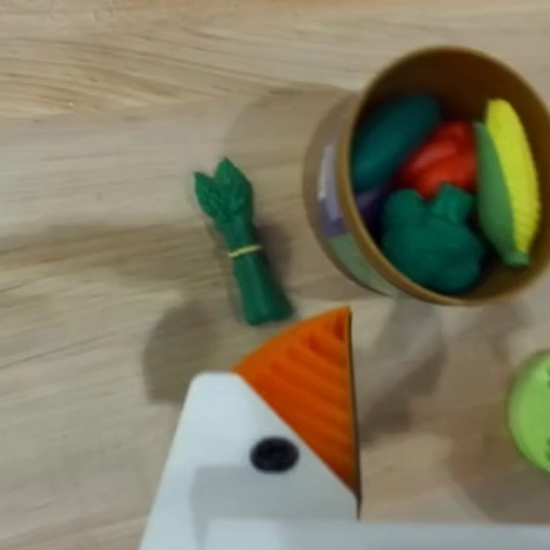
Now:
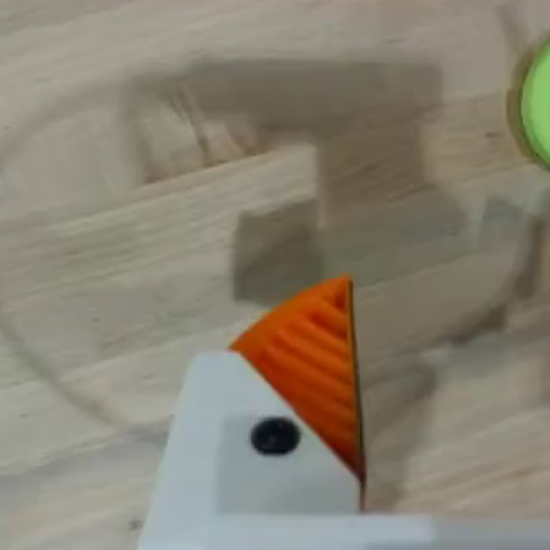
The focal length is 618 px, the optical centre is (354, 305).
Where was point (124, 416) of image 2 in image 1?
out of view
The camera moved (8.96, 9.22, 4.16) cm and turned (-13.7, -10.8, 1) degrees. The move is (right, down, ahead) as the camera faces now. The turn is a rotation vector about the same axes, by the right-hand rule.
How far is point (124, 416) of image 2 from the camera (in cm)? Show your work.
Match in image 1: out of view, so can't triangulate
Depth by eye ≈ 37.2 cm
